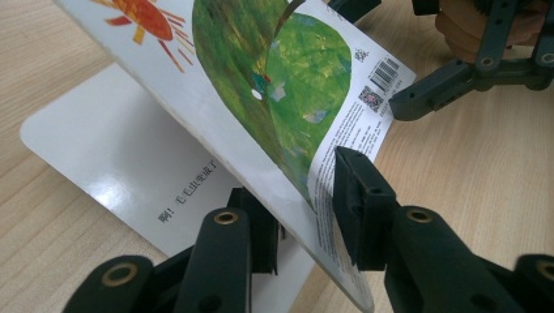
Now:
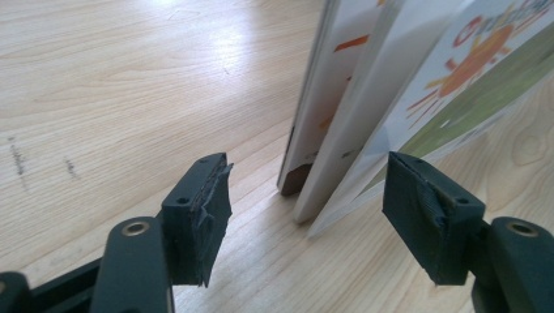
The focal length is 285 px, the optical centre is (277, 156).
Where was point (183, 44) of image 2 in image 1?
out of view
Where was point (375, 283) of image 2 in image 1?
hidden
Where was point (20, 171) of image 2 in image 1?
out of view
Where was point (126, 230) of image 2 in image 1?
on the gripper
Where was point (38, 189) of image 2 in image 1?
out of view
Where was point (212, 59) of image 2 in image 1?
out of view
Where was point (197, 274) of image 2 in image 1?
on the gripper
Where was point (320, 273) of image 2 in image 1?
hidden
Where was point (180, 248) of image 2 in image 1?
on the gripper
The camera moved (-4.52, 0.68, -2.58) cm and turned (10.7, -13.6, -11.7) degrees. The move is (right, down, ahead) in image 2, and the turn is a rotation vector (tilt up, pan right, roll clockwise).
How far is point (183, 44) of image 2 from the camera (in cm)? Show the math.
Same point in image 1: out of view, so can't triangulate
Depth by eye ≈ 23.6 cm
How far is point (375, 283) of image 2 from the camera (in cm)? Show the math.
Same point in image 1: hidden, so can't triangulate
Depth by eye ≈ 14.2 cm
